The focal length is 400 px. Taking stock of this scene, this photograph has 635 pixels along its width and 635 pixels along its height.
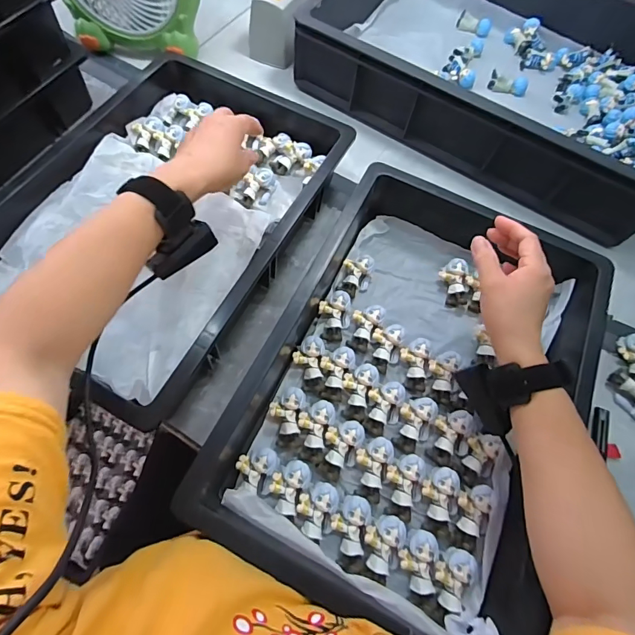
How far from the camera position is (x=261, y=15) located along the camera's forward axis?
0.651 m

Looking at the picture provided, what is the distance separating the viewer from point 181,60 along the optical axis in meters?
0.572

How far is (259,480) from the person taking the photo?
423mm

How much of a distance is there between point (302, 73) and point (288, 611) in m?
0.734

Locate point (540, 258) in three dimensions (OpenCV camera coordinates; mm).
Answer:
(213, -58, 392)

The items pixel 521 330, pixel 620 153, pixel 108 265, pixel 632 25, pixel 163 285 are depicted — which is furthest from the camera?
pixel 632 25

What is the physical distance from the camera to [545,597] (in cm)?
33.1

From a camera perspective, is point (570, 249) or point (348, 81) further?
point (348, 81)

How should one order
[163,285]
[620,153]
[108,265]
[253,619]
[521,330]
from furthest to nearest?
[620,153], [163,285], [521,330], [108,265], [253,619]

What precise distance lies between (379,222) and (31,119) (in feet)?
1.676

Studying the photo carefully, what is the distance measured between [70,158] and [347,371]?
44.1cm

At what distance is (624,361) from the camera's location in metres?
0.521

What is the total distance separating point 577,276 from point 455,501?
307 millimetres

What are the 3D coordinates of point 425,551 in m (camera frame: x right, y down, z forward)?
(0.102, 0.221, 0.402)

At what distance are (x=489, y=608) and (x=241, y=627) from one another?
247 mm

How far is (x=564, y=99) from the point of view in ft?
2.276

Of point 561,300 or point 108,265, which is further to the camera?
point 561,300

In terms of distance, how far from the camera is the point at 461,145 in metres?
0.599

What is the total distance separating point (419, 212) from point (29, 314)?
462mm

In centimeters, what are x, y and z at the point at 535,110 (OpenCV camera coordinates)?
(38.3, -36.8, 70.5)

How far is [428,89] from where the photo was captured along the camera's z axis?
1.874 feet

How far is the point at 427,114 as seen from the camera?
1.953ft

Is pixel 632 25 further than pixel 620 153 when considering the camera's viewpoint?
Yes
